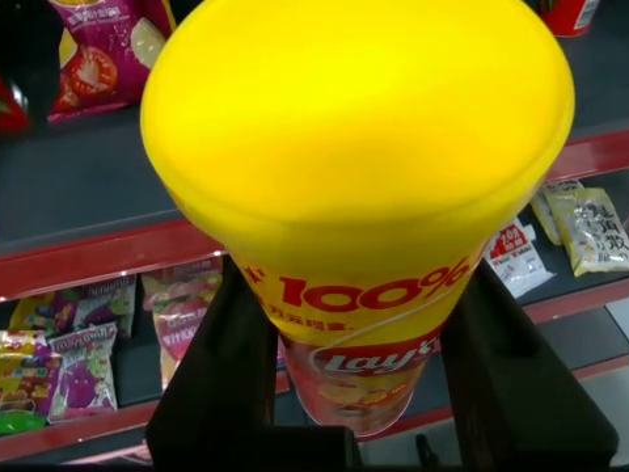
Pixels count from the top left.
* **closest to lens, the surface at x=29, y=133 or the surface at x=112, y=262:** the surface at x=112, y=262
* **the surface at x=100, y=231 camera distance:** 344 mm
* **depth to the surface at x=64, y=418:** 646 mm
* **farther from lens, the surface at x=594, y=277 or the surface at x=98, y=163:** the surface at x=594, y=277
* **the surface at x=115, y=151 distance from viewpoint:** 408 mm
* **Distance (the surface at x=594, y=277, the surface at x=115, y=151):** 811 mm
